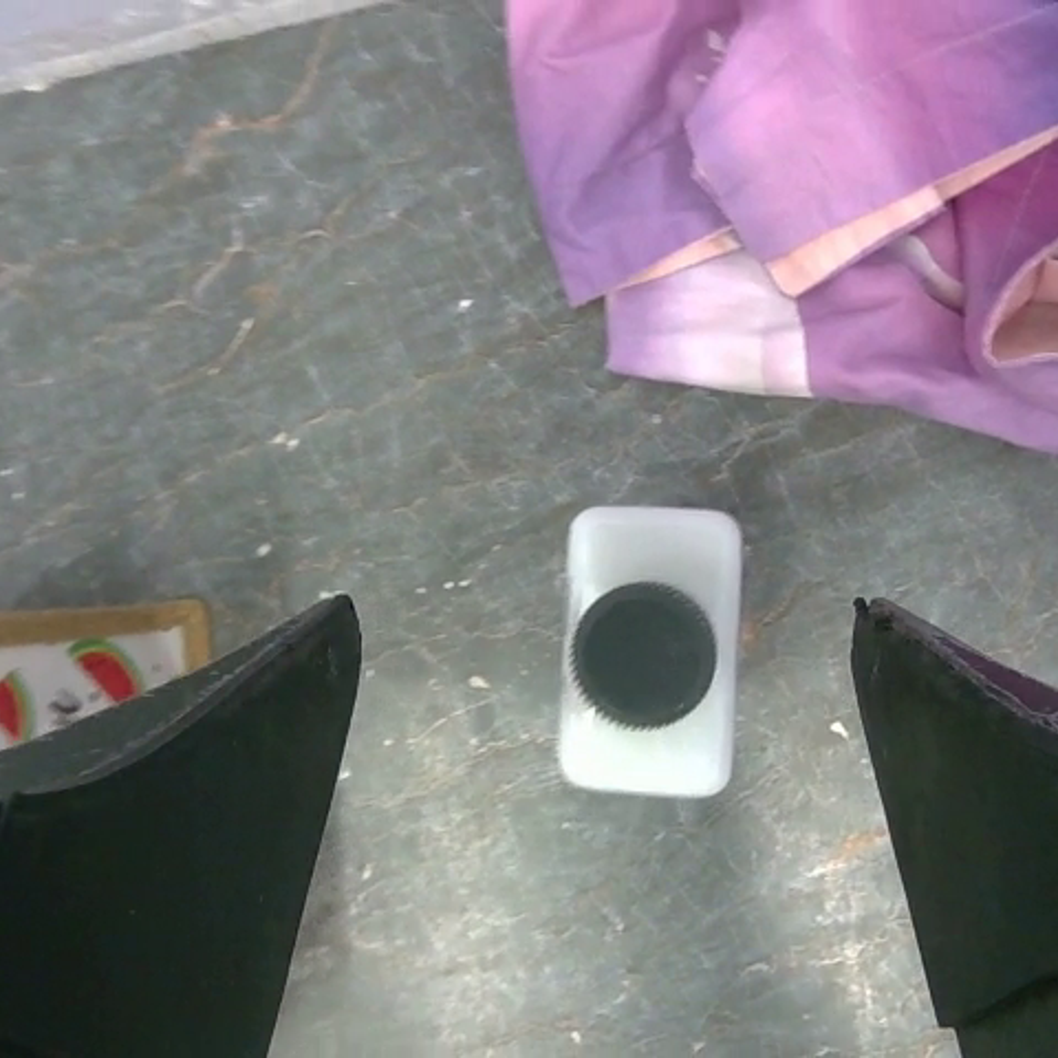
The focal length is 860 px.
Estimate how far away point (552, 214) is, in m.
0.378
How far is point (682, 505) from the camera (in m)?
0.388
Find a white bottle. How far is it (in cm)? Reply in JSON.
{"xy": [653, 571], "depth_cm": 22.2}
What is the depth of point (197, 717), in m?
0.094
